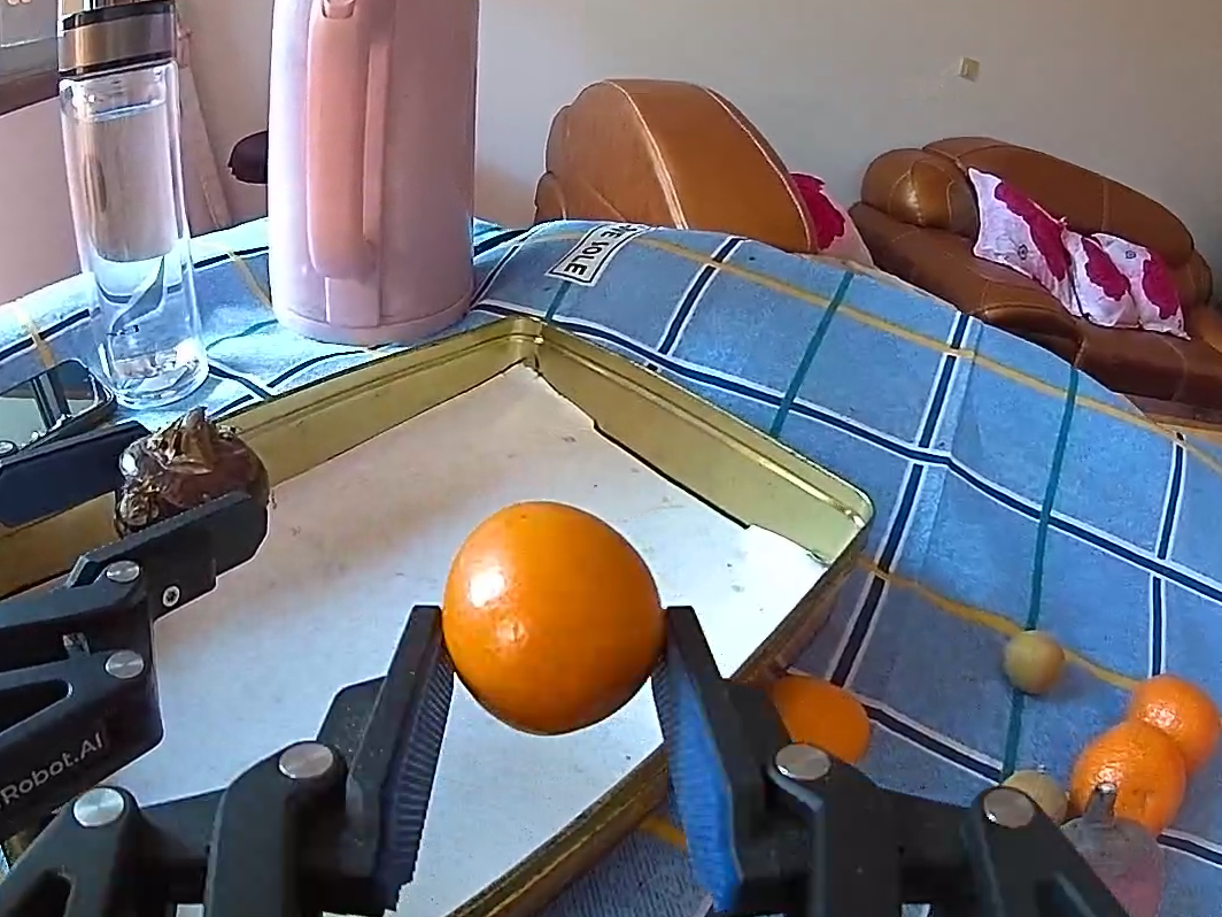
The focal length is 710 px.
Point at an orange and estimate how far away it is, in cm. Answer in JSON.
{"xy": [554, 616], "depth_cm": 9.8}
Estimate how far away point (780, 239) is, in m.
1.124
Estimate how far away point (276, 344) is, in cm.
40.4
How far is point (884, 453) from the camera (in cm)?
32.4
